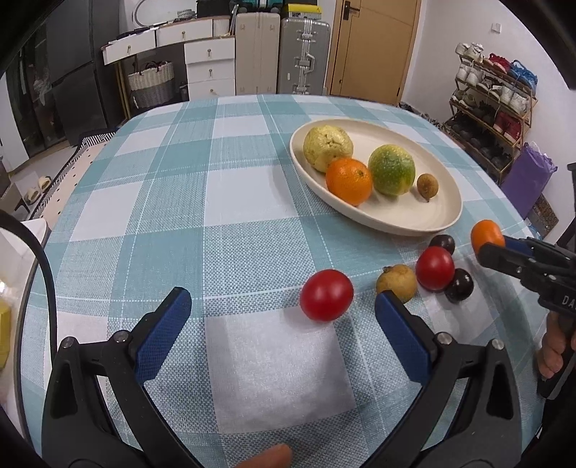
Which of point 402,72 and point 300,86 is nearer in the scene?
point 300,86

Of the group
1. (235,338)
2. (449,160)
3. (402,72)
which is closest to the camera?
(235,338)

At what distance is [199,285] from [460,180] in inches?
16.10

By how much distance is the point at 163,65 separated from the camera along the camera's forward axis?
1.178 m

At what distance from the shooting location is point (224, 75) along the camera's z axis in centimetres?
136.6

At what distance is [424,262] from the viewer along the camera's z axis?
0.148m

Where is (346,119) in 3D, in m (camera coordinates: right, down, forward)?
(0.097, -0.159, 0.296)

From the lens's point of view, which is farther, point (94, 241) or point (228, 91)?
point (228, 91)

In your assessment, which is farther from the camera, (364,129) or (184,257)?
(364,129)

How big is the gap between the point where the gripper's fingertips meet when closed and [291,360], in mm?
50

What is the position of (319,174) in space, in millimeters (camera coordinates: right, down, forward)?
(40, -56, 232)

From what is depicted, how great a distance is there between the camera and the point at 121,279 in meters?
0.141

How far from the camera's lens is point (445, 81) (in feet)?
4.581

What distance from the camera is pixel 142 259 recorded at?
0.156m

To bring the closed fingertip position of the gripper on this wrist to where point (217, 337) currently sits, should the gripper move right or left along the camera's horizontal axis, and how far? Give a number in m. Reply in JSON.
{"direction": "left", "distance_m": 0.041}

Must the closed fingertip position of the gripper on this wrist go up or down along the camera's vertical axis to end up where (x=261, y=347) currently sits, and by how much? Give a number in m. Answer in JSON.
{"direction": "down", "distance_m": 0.041}

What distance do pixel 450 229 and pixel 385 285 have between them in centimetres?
14.9

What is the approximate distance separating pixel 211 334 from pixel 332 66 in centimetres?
246.7

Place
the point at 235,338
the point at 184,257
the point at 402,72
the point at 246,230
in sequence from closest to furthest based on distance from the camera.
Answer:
the point at 235,338, the point at 184,257, the point at 246,230, the point at 402,72

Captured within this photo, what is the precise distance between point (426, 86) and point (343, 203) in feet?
8.694

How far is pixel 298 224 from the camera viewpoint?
194mm

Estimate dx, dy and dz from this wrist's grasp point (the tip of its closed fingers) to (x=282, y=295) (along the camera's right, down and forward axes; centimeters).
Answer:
(0.0, 1.4, 1.8)

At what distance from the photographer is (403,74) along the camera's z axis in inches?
72.82

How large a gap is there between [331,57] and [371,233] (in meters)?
2.336

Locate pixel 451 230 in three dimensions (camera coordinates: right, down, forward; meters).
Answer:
(0.198, 0.006, 0.203)

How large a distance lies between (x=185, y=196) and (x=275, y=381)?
18.5cm

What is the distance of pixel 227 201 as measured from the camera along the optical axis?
0.677 feet
